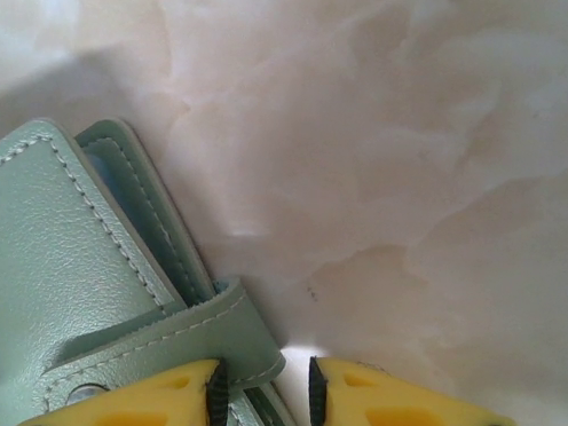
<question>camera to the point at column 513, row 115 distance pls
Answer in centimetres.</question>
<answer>7.0 centimeters.</answer>
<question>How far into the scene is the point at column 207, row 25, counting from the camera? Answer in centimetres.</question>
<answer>8.0 centimeters.</answer>
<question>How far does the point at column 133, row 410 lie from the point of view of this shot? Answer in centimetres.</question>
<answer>6.9 centimeters.</answer>
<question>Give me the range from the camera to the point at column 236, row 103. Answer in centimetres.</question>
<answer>8.3 centimeters.</answer>
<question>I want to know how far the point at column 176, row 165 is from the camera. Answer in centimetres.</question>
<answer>9.2 centimeters.</answer>
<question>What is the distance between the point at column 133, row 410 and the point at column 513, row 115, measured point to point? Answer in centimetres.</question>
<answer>7.4 centimeters.</answer>
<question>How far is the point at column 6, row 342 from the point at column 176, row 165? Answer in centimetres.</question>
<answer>5.3 centimeters.</answer>
